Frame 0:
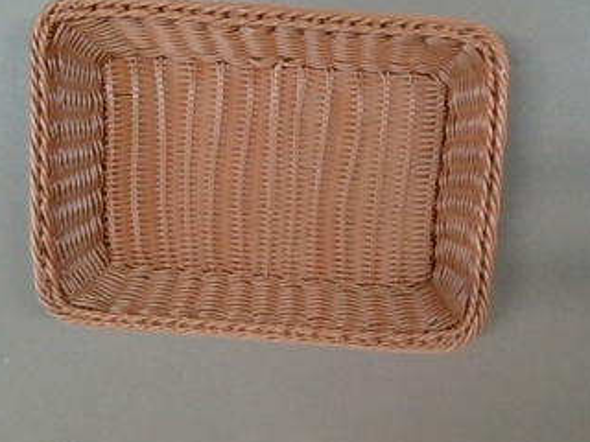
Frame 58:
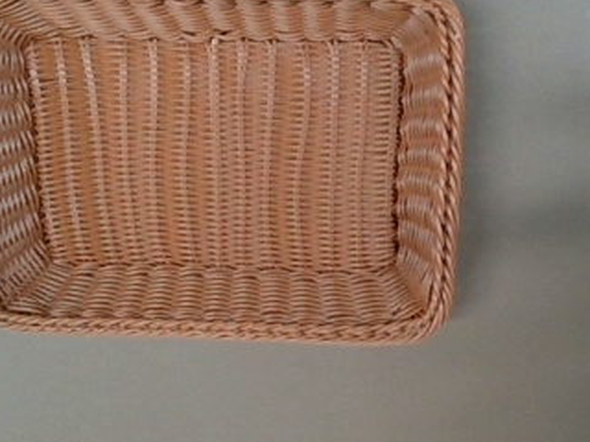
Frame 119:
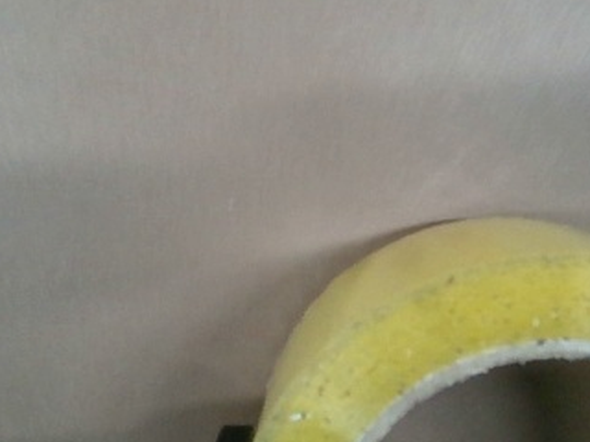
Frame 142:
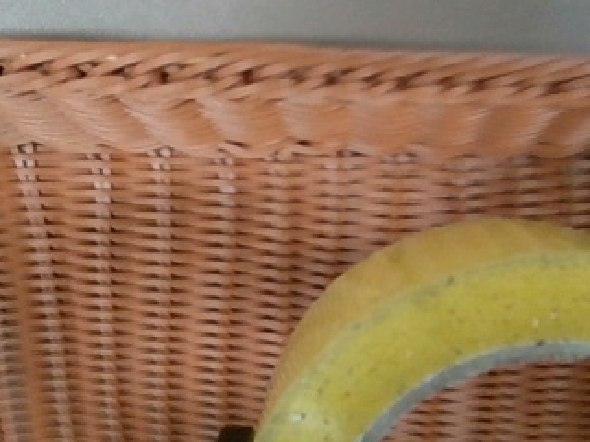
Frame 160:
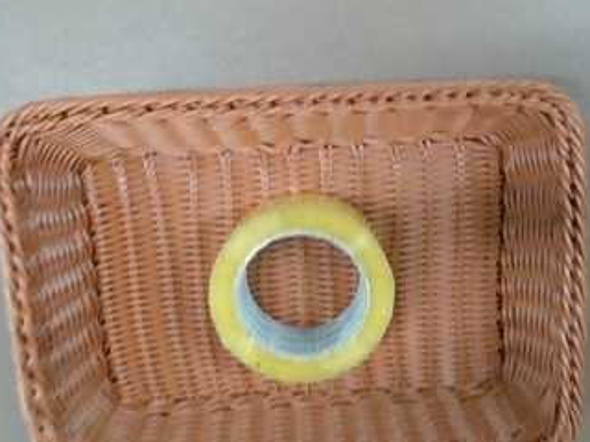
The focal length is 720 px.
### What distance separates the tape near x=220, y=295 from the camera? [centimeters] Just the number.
43.5

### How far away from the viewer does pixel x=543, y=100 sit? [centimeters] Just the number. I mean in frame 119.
16.9

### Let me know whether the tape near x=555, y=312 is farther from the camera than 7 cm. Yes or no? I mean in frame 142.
yes

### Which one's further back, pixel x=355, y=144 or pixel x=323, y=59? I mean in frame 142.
pixel x=355, y=144

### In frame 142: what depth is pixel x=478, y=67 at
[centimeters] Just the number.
20.3

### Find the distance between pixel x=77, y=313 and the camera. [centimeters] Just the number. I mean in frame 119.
16.9

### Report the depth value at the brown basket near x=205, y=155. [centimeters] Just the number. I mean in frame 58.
54.1

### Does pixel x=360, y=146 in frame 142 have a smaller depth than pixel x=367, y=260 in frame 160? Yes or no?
yes

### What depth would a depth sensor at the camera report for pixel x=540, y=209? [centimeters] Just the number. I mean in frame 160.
43.8

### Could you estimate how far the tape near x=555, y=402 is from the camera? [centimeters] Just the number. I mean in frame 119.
17.6

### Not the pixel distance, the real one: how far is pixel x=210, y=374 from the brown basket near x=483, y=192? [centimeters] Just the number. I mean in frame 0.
28.0

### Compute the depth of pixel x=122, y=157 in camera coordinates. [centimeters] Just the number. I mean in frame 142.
26.9

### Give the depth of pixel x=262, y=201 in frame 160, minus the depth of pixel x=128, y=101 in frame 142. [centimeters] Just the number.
25.2

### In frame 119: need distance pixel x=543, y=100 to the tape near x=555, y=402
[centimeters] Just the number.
7.6

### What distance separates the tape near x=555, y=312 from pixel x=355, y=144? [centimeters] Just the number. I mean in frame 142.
14.7

